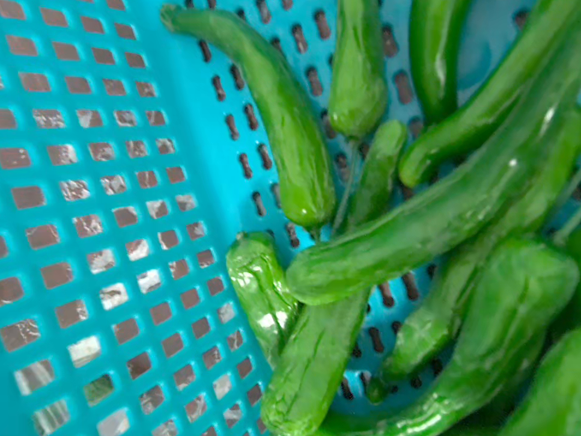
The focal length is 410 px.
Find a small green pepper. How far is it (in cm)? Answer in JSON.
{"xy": [287, 112], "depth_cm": 13.4}
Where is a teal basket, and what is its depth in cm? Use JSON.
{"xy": [43, 157], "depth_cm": 11.8}
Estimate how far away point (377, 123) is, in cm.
13.2
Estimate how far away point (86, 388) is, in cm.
11.4
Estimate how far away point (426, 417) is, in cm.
11.2
